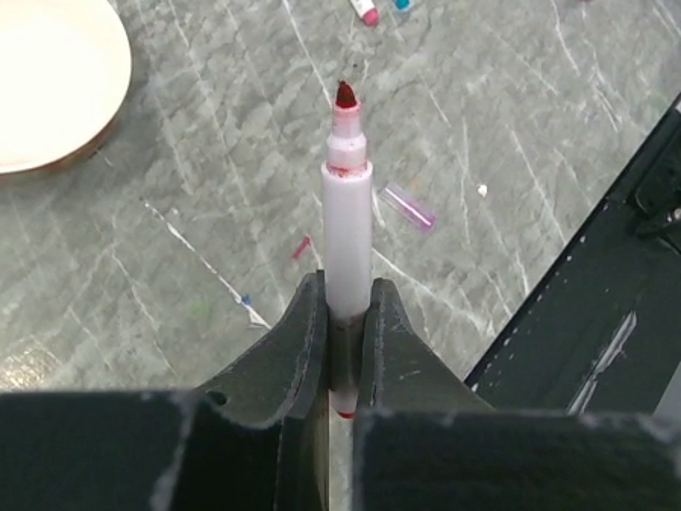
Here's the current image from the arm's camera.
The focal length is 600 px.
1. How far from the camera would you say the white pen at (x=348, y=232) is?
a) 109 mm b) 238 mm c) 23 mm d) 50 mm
a)
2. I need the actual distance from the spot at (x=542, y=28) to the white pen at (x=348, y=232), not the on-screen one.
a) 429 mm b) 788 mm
a)
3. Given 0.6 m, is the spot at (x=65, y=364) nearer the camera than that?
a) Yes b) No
a)
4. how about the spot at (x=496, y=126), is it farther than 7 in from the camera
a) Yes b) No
a)
